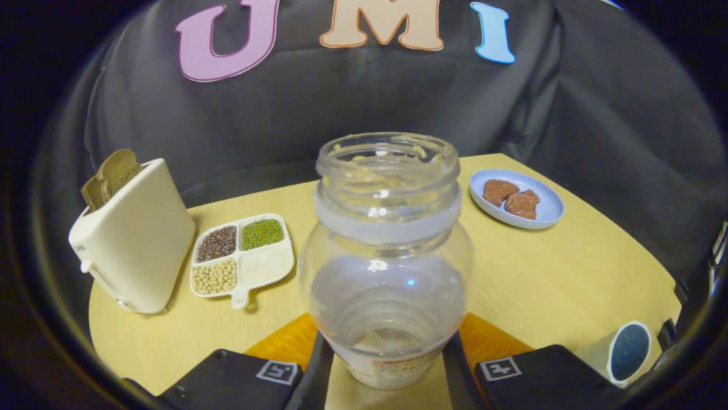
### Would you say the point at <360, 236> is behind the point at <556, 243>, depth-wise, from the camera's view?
no

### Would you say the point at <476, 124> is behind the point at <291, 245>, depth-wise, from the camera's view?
yes

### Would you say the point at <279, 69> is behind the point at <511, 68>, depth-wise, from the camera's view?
no

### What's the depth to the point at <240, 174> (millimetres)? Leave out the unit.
552

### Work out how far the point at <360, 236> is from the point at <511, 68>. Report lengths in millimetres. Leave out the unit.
881

